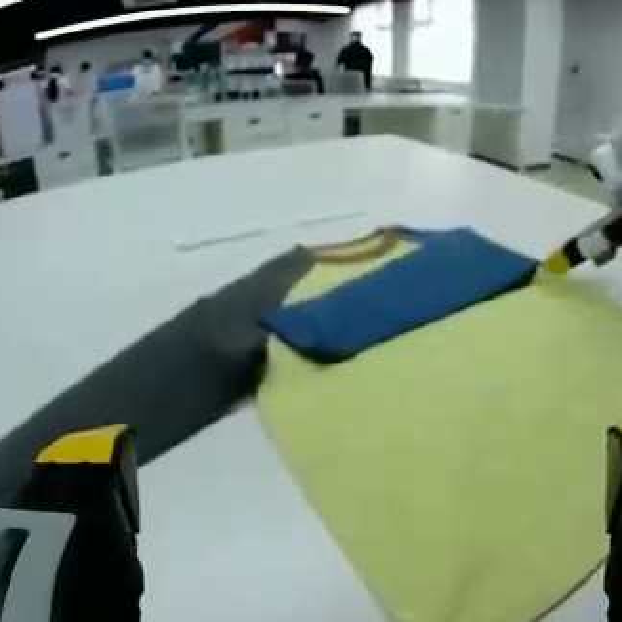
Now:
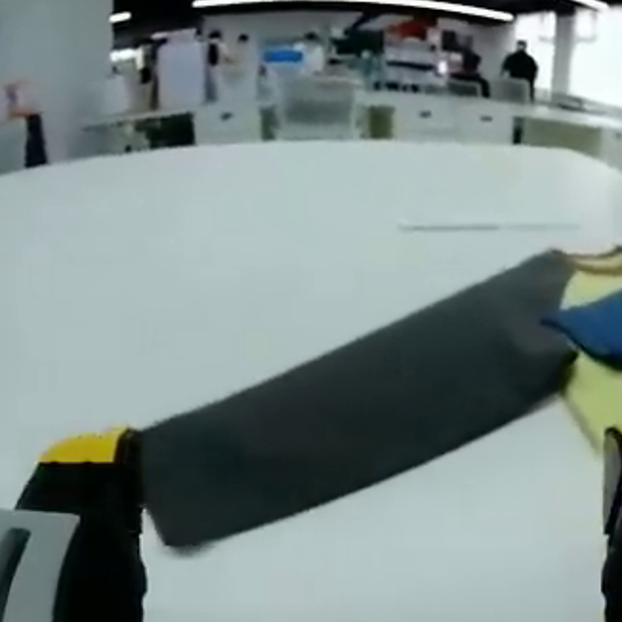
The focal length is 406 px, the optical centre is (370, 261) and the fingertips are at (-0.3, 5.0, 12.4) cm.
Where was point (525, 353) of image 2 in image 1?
[222, 362]
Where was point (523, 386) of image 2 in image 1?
[217, 393]
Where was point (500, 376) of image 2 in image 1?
[199, 387]
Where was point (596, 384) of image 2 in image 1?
[298, 381]
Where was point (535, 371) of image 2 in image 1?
[226, 377]
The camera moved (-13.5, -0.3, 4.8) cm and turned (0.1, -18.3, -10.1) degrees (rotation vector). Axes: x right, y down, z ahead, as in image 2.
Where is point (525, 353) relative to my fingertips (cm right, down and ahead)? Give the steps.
Match in image 1: (222, 362)
Lens distortion: too large to triangulate
Depth by eye ≈ 27.8 cm
Right of the camera ≈ 11.4 cm
Down from the camera ≈ 6.8 cm
From the fingertips = (right, down, depth) - fingertips = (11.4, 6.8, 27.8) - (-0.3, 5.0, 12.4) = (11.7, 1.8, 15.4) cm
Between the fingers? no
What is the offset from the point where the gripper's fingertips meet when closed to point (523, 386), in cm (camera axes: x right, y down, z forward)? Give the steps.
Match in image 1: (217, 393)
Lens distortion: too large to triangulate
Depth by eye ≈ 25.1 cm
Right of the camera ≈ 10.4 cm
Down from the camera ≈ 8.5 cm
From the fingertips = (right, down, depth) - fingertips = (10.4, 8.5, 25.1) - (-0.3, 5.0, 12.4) = (10.7, 3.5, 12.7) cm
Between the fingers? no
